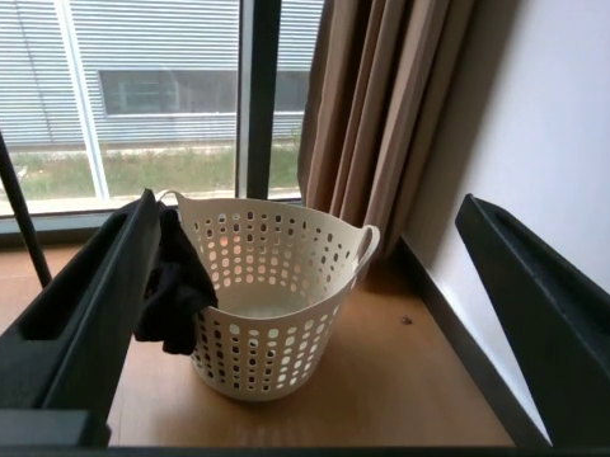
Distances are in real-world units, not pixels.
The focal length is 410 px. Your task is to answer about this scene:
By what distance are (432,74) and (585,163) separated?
43.9 centimetres

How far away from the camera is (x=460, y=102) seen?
43.96 inches

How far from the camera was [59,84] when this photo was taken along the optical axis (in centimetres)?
110.9

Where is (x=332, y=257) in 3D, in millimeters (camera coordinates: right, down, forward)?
(70, 74, 1077)

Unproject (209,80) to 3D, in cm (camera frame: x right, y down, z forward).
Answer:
(-30.0, -46.2, 126.5)

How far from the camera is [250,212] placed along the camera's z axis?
1.077m

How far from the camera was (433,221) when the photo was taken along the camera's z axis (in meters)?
1.289

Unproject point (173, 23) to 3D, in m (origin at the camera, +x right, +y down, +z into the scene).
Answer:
(-0.369, -0.577, 1.126)

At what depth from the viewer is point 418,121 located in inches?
45.92

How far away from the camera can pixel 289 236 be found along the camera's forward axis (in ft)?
3.691

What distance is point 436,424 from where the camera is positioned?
0.943 metres

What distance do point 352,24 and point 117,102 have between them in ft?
2.346

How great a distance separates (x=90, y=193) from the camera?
1356 mm

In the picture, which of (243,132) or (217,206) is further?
(243,132)

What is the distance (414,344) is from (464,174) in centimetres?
48.2

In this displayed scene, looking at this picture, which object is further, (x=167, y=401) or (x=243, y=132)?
(x=243, y=132)

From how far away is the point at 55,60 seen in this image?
1071mm

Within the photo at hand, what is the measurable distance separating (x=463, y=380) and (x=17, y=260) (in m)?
1.293

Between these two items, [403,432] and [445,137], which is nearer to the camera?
[403,432]

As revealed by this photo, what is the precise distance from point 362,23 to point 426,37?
0.184m

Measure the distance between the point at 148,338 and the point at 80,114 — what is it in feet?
2.498
